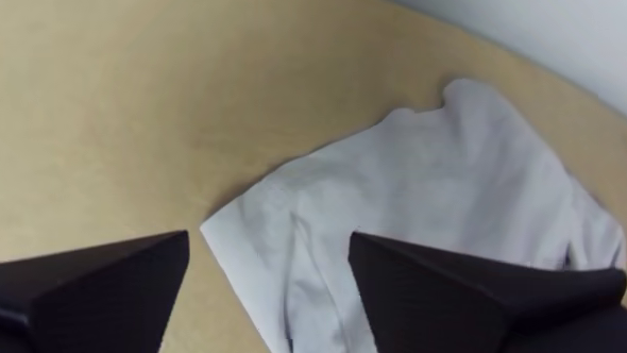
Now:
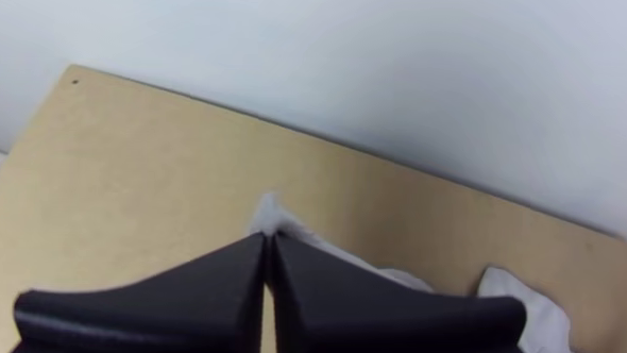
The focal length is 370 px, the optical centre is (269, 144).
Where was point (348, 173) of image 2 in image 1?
[346, 23]
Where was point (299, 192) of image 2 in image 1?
[269, 60]
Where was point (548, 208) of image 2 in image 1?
[581, 82]
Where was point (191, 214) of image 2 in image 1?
[80, 129]
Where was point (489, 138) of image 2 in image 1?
out of view
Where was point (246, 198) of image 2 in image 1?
[174, 81]
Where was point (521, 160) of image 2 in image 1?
[568, 16]
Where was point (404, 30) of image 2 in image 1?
out of view
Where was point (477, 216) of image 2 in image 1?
[523, 88]
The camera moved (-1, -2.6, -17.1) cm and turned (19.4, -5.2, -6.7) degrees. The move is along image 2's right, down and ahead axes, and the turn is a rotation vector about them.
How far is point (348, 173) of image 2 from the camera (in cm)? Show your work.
Match in image 1: (346, 23)
Lens distortion: too large to triangulate
Estimated depth ≈ 42.5 cm
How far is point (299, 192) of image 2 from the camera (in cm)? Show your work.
Match in image 1: (269, 60)
Lens distortion: small
Without the rotation = (269, 60) rotated by (-19.4, 5.2, 6.7) degrees = (305, 189)
Shift in x = 305 − 299 = 6 px, too small to triangulate
Estimated depth ≈ 39.4 cm
